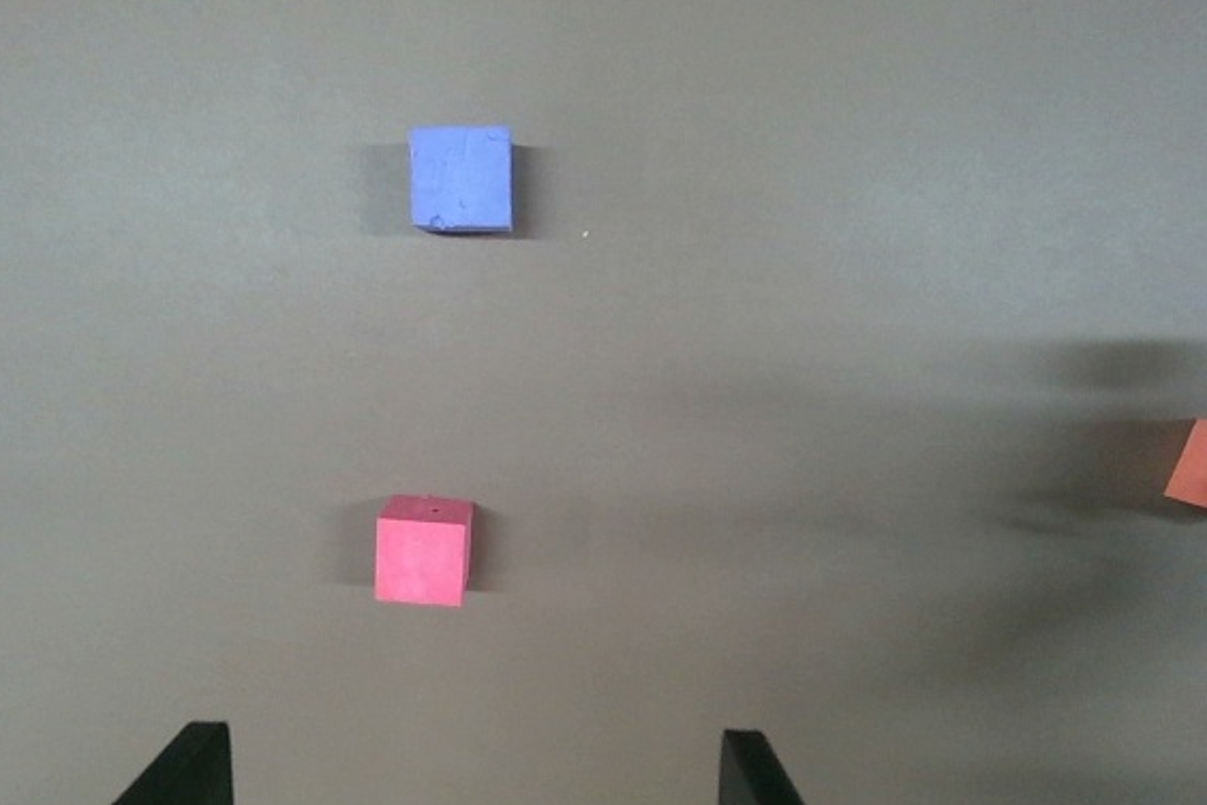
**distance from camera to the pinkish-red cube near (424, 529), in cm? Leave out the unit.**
56.1

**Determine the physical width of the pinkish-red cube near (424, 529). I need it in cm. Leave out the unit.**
6.2

